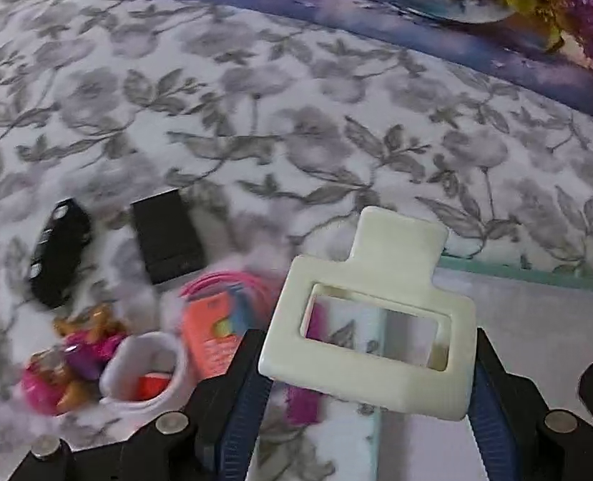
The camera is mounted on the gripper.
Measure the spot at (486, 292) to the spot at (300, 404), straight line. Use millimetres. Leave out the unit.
165

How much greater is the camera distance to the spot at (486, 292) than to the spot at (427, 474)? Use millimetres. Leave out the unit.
62

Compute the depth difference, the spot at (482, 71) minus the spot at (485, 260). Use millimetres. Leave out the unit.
111

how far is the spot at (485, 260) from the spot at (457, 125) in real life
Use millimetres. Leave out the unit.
143

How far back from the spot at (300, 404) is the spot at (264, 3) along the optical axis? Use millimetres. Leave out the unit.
165

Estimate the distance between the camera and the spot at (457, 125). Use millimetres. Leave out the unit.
392

